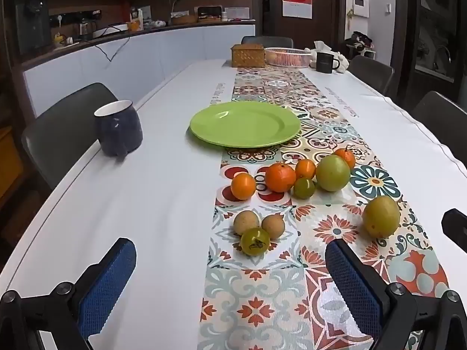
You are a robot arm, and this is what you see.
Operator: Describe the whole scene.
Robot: A long white table has a decorated runner down its middle, with a plate, a dark cup and several round fruits or vegetables on it. Dark chairs stand along the sides, and a basket and other items sit at the far end. Two gripper fingers with blue pads show at the bottom of the view.
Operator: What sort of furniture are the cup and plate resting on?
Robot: They are on a long white table.
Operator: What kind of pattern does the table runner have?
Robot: Colorful floral tile designs
